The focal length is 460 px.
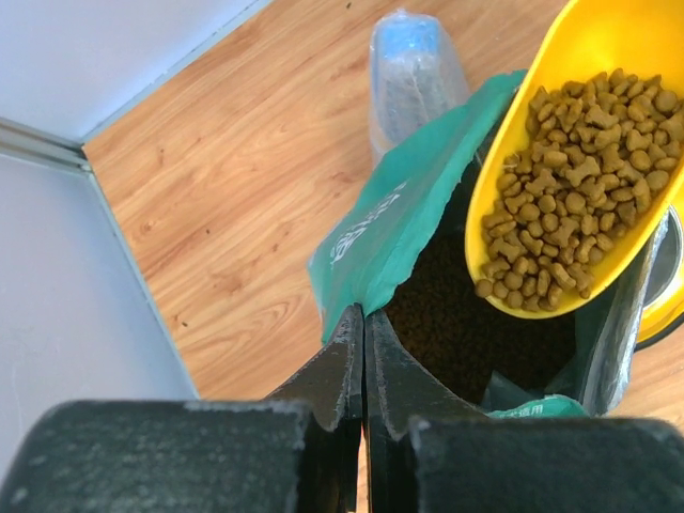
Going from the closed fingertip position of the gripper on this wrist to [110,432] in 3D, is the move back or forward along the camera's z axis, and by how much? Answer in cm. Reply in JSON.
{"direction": "back", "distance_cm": 11.6}

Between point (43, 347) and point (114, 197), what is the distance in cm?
22.4

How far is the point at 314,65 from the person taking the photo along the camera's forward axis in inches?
21.63

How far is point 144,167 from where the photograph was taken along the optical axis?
24.13 inches

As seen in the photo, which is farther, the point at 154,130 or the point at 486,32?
the point at 154,130

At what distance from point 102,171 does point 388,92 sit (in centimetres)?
46.7

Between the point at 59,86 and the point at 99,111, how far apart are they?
0.063m

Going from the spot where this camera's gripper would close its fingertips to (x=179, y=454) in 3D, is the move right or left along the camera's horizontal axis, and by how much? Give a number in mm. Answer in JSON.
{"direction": "left", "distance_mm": 19}

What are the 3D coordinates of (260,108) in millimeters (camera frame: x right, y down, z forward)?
(-98, -179, 568)

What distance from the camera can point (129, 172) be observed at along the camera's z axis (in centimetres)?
61.9

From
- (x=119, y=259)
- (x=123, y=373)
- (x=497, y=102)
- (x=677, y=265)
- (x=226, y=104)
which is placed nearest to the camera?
(x=497, y=102)

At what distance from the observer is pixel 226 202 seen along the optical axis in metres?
0.575

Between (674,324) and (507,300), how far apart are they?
0.365m

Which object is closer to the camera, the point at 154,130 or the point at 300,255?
the point at 300,255

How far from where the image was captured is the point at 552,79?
0.522ft

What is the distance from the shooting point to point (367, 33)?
0.532 m

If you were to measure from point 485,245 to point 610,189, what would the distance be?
45mm

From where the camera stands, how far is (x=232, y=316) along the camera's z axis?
565 millimetres

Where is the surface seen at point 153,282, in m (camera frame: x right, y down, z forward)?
(-0.239, 0.033, 0.600)

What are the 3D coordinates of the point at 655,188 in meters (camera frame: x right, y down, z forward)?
(0.102, -0.022, 0.143)

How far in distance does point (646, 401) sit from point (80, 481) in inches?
20.47

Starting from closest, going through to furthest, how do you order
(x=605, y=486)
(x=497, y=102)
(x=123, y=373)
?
(x=605, y=486)
(x=497, y=102)
(x=123, y=373)

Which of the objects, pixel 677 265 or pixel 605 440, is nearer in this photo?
pixel 605 440

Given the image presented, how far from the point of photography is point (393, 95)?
32.7 centimetres

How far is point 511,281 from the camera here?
0.161 m

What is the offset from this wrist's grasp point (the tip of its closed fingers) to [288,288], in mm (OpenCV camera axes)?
(-70, 18, 396)

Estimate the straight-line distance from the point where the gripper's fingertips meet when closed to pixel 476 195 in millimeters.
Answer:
60
